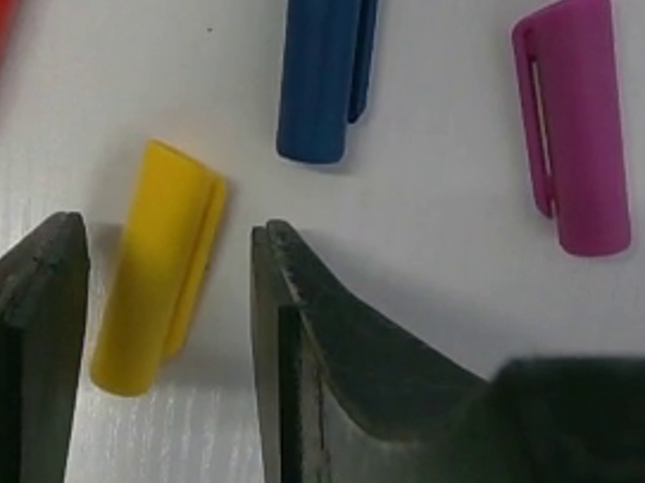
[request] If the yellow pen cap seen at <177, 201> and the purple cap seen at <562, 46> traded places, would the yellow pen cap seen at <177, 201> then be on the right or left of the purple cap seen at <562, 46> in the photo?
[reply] right
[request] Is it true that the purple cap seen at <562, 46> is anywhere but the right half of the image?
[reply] no
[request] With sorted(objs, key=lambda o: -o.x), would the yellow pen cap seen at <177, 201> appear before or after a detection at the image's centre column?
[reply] after
